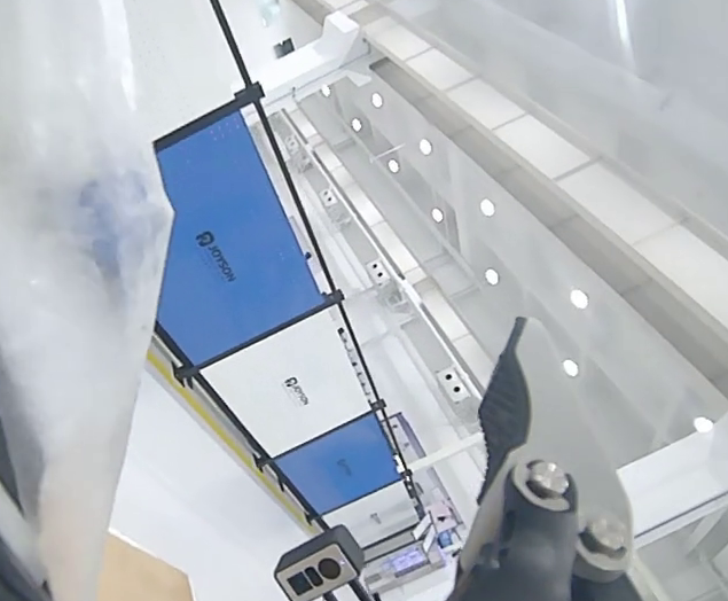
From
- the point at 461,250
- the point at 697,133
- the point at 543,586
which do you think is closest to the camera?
the point at 543,586

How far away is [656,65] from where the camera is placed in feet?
17.807

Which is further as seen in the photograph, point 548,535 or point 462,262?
point 462,262

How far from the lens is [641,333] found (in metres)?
6.192

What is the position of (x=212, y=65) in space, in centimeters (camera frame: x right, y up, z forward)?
(-61.4, 98.0, 218.5)

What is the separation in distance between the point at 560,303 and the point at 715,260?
1728 mm

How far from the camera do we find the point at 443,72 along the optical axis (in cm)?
670.8

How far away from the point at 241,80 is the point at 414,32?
5.231 meters

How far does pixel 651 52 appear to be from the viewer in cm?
539.9

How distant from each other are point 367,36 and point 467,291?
355.9cm

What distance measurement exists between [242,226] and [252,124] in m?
0.506

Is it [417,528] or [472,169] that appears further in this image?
[472,169]

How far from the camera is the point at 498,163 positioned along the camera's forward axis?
686.9 cm

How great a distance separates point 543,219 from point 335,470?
3747 millimetres

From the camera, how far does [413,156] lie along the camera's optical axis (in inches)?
301.33

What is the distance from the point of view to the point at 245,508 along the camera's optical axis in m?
3.389

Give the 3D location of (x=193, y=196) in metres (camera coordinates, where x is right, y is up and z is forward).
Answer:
(-0.800, 0.499, 2.516)

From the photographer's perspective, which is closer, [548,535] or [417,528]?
[548,535]

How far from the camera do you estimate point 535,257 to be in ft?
22.911

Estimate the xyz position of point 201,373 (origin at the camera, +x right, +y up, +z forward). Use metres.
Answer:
(-1.009, -0.463, 3.350)

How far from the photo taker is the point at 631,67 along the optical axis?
5.667 meters

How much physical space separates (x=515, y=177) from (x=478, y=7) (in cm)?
193.8

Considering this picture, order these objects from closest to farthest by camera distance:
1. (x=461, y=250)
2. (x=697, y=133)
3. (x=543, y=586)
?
(x=543, y=586)
(x=697, y=133)
(x=461, y=250)
